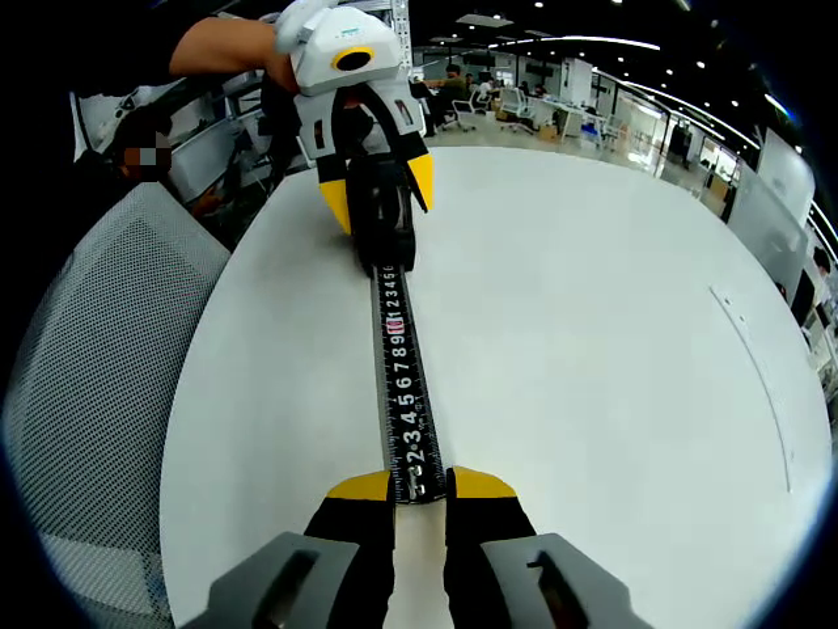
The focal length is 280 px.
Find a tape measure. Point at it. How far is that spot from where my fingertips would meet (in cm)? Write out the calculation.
Where the fingertips would meet: pixel (430, 459), depth ≈ 12.5 cm
Tape measure: pixel (417, 471), depth ≈ 11.3 cm
Forward = object depth - fingertip depth = 11.3 - 12.5 = -1.2 cm
Right of the fingertips ≈ -0.6 cm
Down from the fingertips ≈ 0.0 cm
Straight-line distance = sqrt(forward^2 + right^2 + down^2) = sqrt((-1.2)^2 + (-0.6)^2 + 0.0^2) = 1.3 cm
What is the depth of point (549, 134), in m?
2.987
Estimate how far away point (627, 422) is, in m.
0.129
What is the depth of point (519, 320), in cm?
18.0
